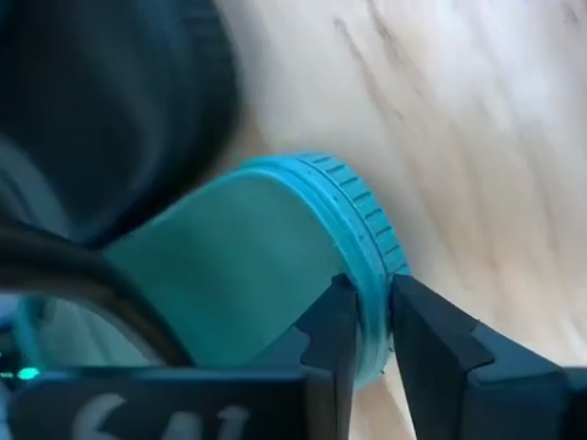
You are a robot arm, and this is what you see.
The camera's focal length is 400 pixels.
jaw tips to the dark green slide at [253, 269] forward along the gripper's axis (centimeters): 1.8
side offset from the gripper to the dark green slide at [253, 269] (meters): left 0.038
